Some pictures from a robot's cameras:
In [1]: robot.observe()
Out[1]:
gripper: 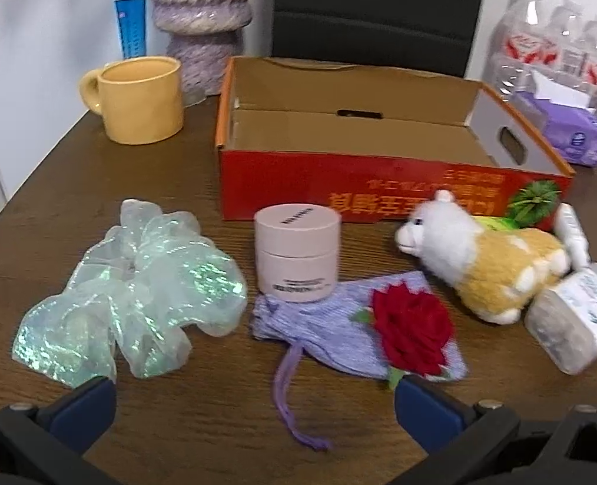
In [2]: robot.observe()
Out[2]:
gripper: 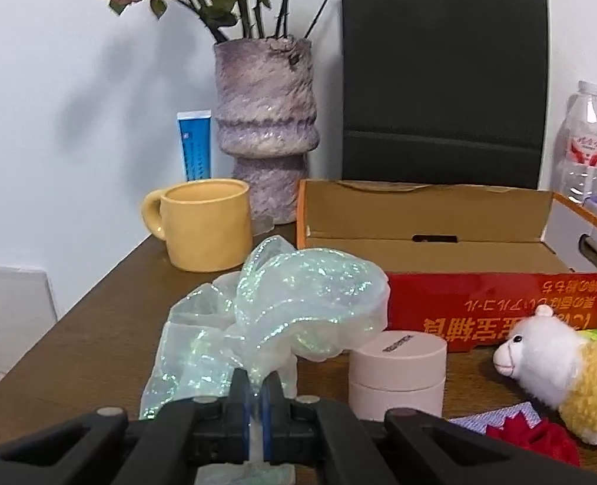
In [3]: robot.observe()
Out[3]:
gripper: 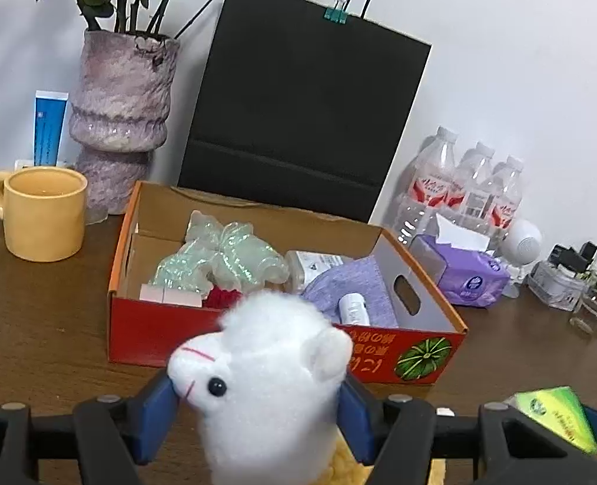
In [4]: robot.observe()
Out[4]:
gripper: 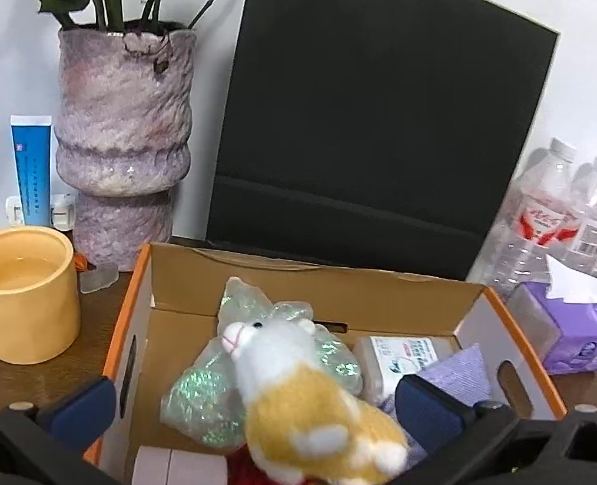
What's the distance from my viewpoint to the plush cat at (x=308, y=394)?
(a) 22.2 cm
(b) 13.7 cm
a
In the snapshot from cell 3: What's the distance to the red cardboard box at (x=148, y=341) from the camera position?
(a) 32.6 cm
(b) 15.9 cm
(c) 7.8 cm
a
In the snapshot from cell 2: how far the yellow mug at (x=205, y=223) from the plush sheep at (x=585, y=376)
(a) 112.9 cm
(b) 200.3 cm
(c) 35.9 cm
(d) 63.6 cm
c
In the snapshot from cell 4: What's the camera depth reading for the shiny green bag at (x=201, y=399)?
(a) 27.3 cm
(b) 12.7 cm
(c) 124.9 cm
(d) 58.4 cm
a
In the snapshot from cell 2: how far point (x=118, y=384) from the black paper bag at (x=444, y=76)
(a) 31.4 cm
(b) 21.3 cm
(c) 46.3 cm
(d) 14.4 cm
c
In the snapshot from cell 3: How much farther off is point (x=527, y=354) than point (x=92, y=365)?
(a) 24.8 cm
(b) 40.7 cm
a
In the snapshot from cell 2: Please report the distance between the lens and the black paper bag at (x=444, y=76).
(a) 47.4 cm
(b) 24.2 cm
a
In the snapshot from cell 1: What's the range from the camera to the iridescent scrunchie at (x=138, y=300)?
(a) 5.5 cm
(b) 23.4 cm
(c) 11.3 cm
b
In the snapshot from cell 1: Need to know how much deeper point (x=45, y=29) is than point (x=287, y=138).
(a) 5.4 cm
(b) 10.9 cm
b
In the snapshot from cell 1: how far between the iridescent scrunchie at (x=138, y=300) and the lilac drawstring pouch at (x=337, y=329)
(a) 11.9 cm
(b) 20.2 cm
a
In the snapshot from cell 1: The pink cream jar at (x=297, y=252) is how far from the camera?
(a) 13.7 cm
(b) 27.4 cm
b
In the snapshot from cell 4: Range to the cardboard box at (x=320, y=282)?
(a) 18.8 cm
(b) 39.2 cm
b
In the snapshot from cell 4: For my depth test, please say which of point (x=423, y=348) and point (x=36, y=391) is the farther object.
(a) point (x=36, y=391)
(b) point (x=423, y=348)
b
